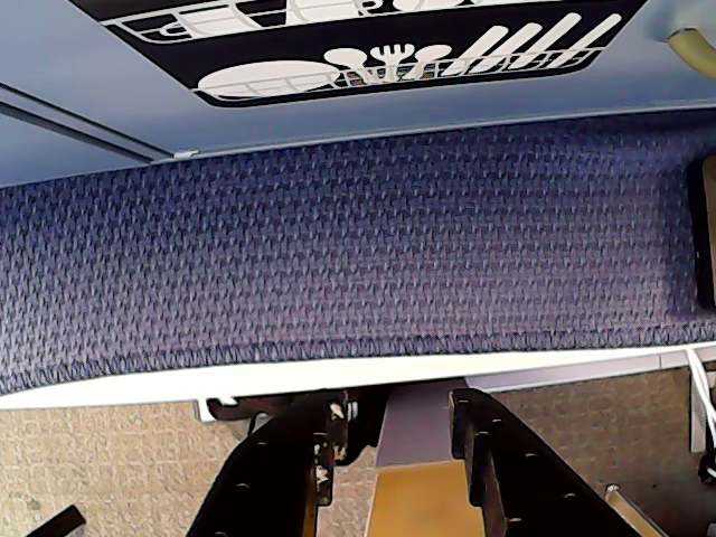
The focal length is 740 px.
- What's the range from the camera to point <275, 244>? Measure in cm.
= 35.2
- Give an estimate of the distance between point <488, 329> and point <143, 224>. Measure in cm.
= 17.5
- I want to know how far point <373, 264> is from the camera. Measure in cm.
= 35.3
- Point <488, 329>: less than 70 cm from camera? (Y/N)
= Y
